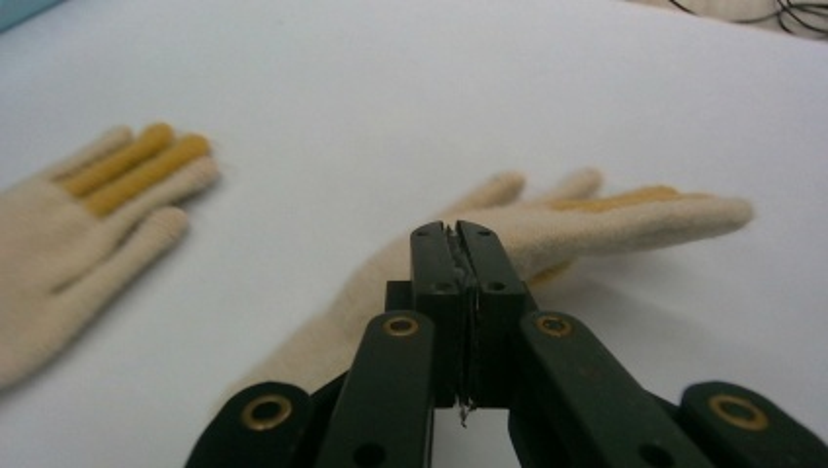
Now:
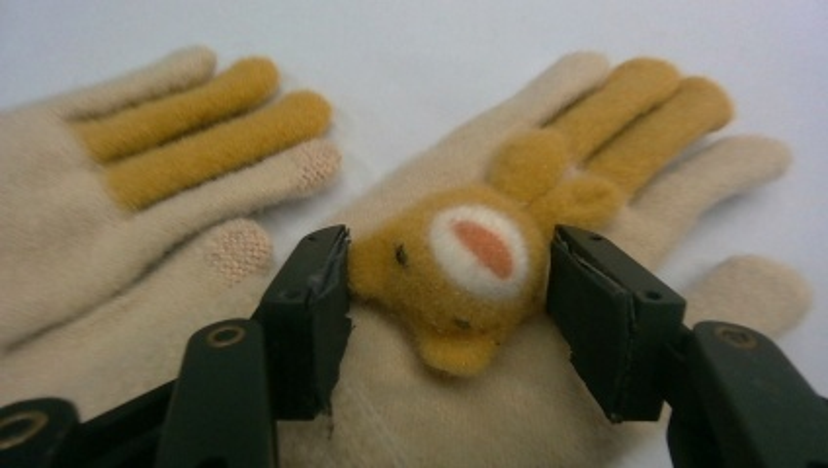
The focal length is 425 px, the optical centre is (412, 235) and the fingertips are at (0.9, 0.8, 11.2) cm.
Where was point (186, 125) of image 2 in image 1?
[122, 168]
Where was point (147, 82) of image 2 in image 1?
[93, 151]
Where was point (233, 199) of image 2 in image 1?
[159, 198]
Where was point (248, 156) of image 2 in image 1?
[163, 175]
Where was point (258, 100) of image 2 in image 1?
[162, 146]
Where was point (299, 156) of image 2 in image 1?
[193, 169]
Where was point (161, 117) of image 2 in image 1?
[106, 167]
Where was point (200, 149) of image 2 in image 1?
[134, 178]
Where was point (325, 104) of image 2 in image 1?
[202, 138]
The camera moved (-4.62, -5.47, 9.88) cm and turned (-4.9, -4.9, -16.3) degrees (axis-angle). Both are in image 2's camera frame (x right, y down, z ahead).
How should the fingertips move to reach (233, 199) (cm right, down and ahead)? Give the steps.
Same point in image 1: (159, 198)
Lens distortion: small
Corrected for the turn = (159, 198) rotated by (4.9, 4.9, 16.3) degrees = (226, 101)
Shift in y = 101 - 199 = -98 px
Pixels from centre = 101 - 235 = -134 px
Depth = (focal length · move down - pixels from centre · move ahead) / shift = (425 · (-5.47) - (-134) · 9.88) / (-98) = (-2324.75 - (-1323.92)) / (-98) = -1000.83 / (-98) = 10.2 cm
Right of the camera = (x - centre x) · depth / focal length = (233 - 412) · 10.2 / 425 = -4.3 cm
Down from the camera = (y - centre y) · depth / focal length = (199 - 235) · 10.2 / 425 = -0.9 cm
Offset = (right, down, depth) - fingertips = (-4.3, -0.9, 10.2) - (0.9, 0.8, 11.2) = (-5.2, -1.7, -1.0) cm
If I closed now, would that point be between the fingertips? no
